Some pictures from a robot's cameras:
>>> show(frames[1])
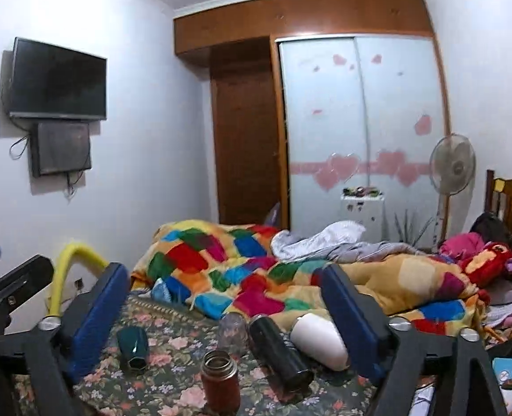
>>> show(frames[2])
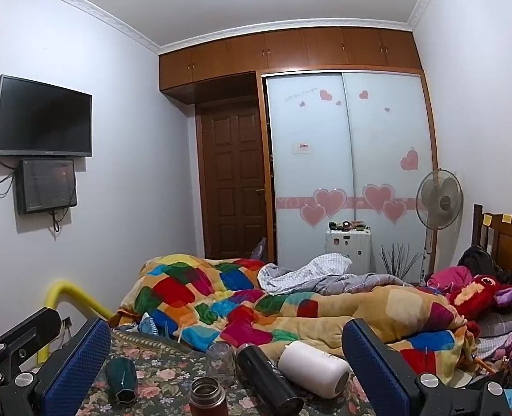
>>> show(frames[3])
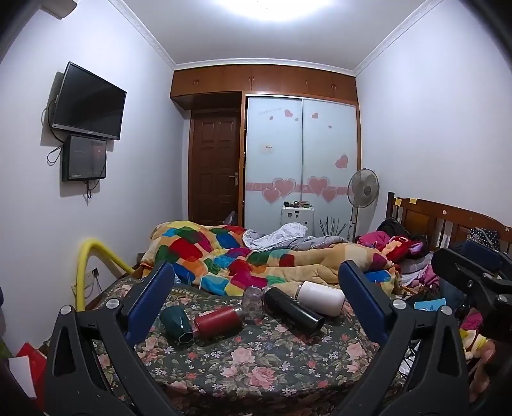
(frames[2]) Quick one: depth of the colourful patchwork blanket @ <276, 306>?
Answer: I'd say 101 centimetres.
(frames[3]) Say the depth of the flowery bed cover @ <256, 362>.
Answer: The flowery bed cover @ <256, 362> sits about 34 centimetres away.
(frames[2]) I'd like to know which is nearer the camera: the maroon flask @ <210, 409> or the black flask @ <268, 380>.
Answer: The maroon flask is in front.
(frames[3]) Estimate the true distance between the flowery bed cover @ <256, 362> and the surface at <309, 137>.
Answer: The distance is about 238 centimetres.
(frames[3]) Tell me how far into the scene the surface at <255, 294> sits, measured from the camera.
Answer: 49 centimetres from the camera.
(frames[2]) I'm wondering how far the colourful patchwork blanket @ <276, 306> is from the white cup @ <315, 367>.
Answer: approx 58 centimetres
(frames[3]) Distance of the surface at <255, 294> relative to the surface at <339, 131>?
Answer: Roughly 238 centimetres in a straight line.
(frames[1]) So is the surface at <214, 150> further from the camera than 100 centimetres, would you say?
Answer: yes
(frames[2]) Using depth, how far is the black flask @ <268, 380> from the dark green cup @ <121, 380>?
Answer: I'd say 29 centimetres.
